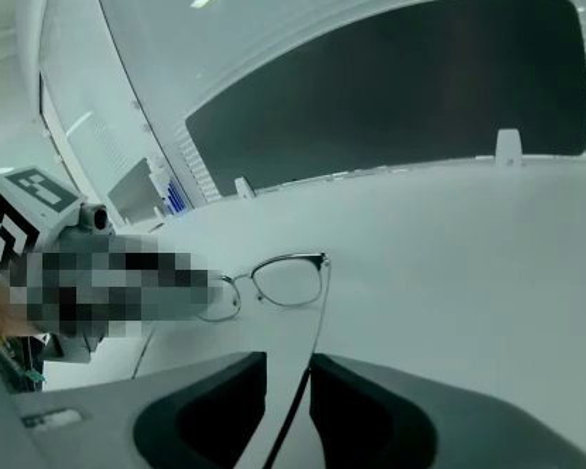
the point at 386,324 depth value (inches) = 5.3
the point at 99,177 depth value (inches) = 40.2
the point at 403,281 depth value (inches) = 6.3
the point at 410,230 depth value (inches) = 8.2
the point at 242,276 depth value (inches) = 9.8
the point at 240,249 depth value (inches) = 12.3
